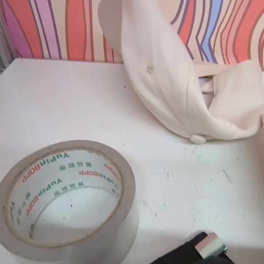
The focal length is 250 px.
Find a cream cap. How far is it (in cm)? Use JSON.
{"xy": [164, 64], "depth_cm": 20.4}
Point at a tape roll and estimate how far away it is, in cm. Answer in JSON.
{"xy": [63, 211], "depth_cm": 21.4}
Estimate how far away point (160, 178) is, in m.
0.244
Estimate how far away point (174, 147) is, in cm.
27.3
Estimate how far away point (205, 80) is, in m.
0.327
